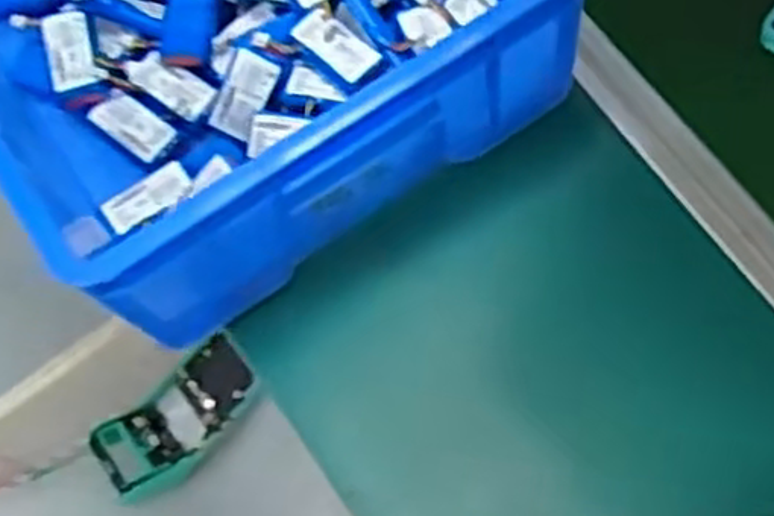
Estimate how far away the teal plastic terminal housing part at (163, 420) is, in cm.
97.8
